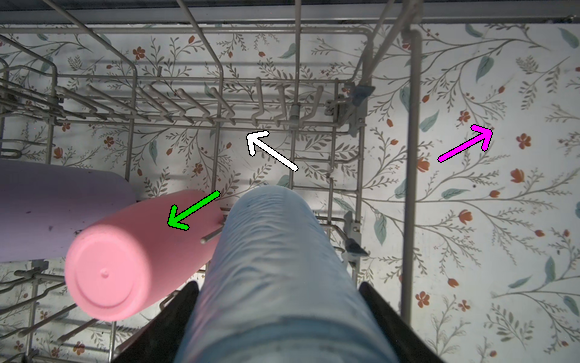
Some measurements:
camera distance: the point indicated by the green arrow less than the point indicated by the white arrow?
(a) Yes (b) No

a

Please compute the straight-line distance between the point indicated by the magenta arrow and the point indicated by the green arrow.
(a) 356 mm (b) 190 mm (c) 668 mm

a

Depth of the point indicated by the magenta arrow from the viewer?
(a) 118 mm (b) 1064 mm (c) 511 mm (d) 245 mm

d

